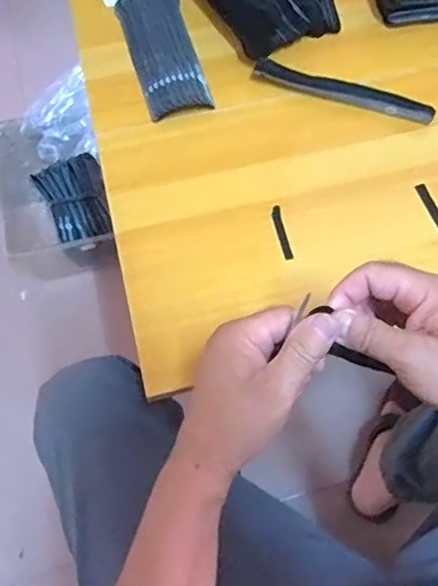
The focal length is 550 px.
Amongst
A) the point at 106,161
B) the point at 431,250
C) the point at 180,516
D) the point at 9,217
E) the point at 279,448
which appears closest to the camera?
the point at 180,516

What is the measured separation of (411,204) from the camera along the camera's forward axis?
54.5 cm

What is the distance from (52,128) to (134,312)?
2.448 ft

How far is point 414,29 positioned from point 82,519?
0.655 meters

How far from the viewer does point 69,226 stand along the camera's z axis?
3.420 ft

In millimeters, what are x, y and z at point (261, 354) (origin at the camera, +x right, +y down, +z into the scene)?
(27, 39, 350)

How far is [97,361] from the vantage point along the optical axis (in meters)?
0.546

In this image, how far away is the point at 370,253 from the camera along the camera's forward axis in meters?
0.520

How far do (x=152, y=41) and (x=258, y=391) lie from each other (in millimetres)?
477

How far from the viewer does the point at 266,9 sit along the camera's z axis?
0.612 m

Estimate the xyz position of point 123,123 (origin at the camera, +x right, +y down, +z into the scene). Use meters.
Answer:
(-0.104, -0.185, 0.602)

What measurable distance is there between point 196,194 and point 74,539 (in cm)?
34.2

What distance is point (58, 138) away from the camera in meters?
1.136

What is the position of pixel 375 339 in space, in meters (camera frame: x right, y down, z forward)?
(0.098, 0.029, 0.339)

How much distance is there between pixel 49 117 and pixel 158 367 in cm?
79.7

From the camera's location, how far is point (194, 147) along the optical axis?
59.2 centimetres

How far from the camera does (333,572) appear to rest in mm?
496

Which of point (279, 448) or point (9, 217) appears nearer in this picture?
point (279, 448)

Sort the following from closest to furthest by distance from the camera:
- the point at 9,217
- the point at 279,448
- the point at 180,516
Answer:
the point at 180,516
the point at 279,448
the point at 9,217

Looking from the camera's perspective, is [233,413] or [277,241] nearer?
[233,413]

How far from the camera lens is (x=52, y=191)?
107.2cm

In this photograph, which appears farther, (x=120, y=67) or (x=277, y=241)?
(x=120, y=67)

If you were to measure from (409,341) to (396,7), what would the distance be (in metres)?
0.478
